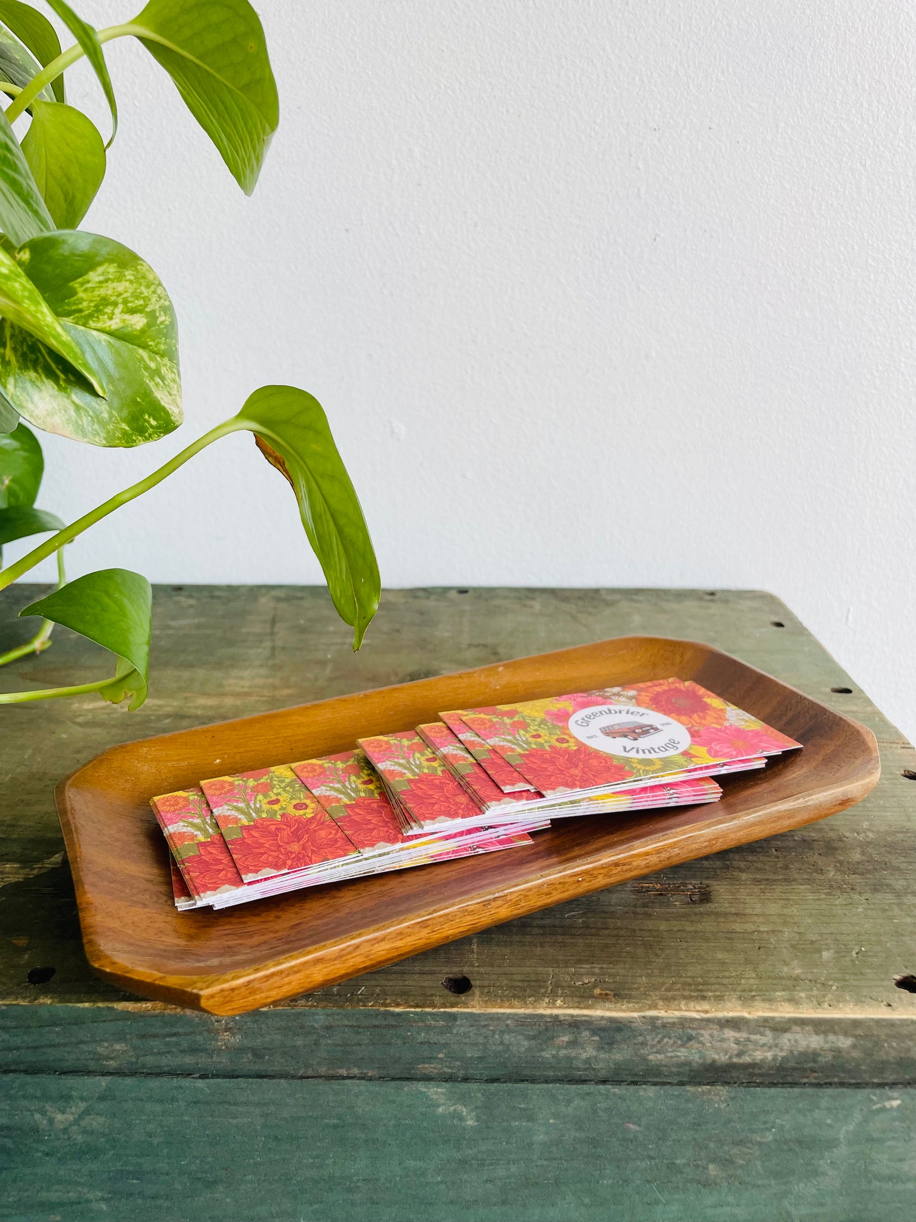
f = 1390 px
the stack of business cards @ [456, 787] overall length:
17cm
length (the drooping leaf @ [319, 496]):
7cm
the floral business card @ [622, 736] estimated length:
10cm
